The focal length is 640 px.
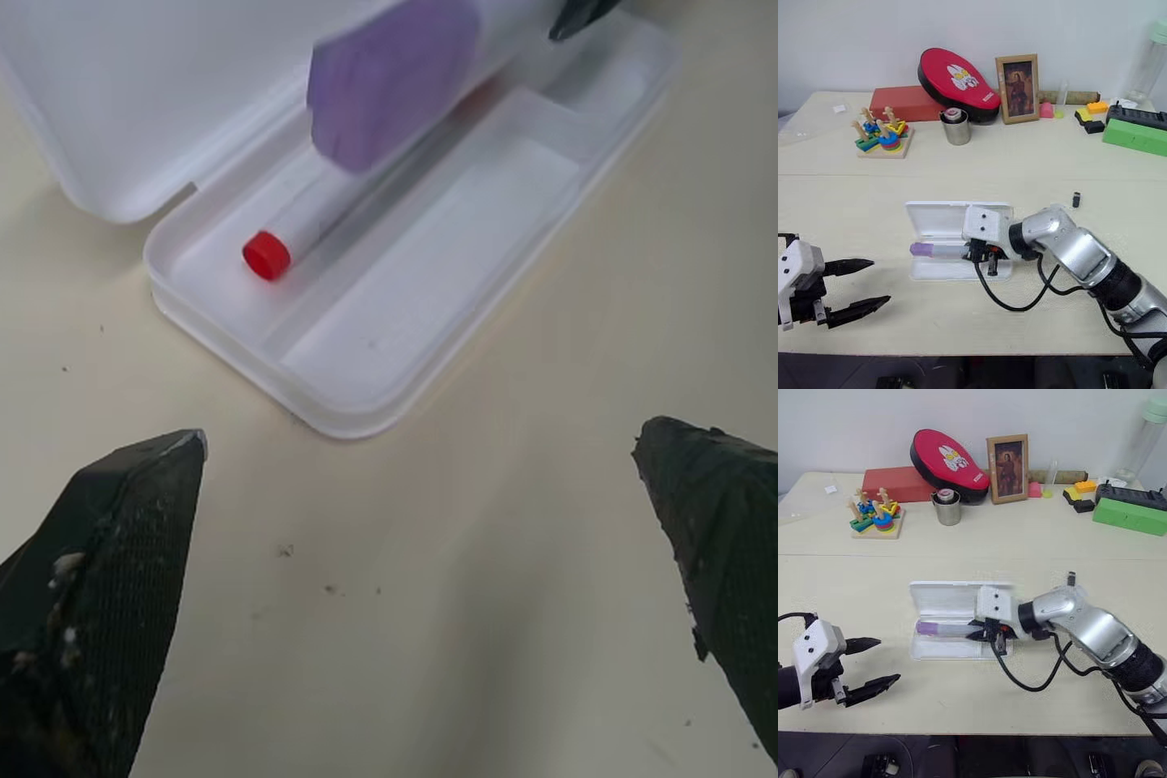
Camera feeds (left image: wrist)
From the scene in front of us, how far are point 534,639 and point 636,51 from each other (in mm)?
261

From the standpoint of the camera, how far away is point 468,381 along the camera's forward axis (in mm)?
212

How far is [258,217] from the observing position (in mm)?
232

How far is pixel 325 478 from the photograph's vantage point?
7.57 inches

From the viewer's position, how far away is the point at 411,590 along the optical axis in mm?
176

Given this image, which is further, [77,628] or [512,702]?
[512,702]

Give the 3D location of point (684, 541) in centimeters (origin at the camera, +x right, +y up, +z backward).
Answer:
(4.0, -2.1, -8.9)

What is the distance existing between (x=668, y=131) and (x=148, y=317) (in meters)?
0.221

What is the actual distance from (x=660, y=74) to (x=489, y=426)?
194mm

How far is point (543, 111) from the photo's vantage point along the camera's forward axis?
0.269 metres

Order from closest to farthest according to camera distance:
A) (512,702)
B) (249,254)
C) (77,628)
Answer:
1. (77,628)
2. (512,702)
3. (249,254)

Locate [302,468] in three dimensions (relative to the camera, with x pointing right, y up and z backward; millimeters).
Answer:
(-26, -24, -193)

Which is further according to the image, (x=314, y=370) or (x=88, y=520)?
(x=314, y=370)

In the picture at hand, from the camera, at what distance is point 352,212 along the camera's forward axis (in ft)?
0.780

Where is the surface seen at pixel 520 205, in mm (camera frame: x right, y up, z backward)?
(50, 69, -246)

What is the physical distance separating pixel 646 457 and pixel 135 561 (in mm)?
76

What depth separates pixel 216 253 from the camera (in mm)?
224

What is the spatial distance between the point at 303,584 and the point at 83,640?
11.5 cm

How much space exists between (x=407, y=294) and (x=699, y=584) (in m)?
0.155

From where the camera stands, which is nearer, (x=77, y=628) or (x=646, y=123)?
(x=77, y=628)

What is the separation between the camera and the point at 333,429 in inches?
7.85

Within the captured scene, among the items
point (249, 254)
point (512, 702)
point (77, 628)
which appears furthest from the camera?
point (249, 254)

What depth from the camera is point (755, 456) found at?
81 millimetres
